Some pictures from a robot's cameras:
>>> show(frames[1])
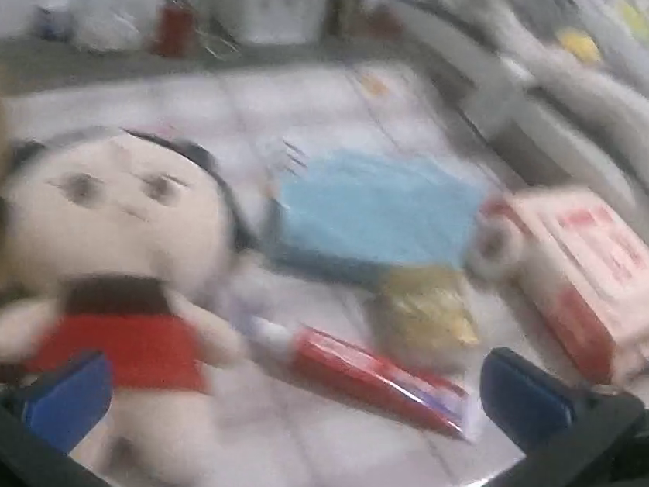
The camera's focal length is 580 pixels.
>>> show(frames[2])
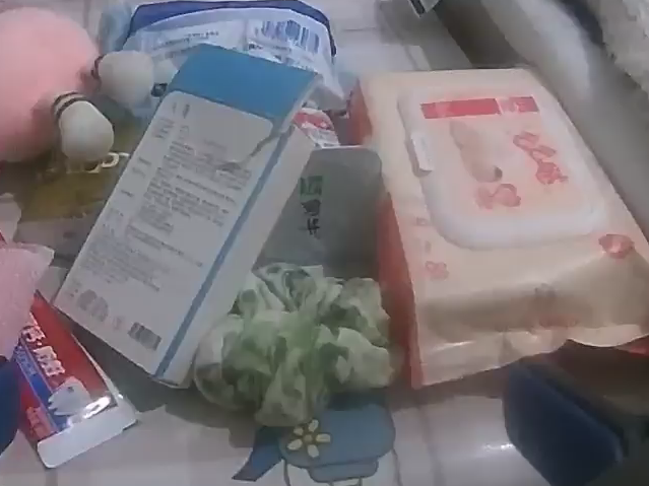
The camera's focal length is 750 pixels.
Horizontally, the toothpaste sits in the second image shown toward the left.
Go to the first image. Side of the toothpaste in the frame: right.
